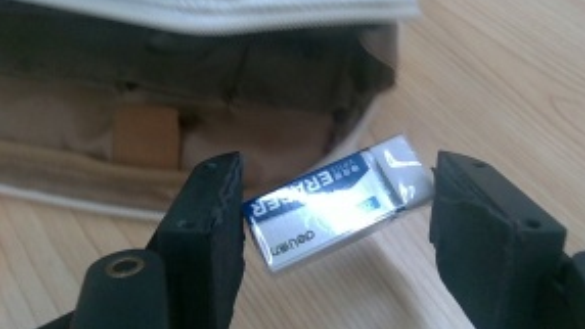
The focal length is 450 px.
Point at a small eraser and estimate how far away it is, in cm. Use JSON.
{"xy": [332, 209], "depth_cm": 8.7}
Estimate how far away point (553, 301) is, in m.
0.068
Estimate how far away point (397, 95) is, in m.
0.174
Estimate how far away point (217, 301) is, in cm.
7.2
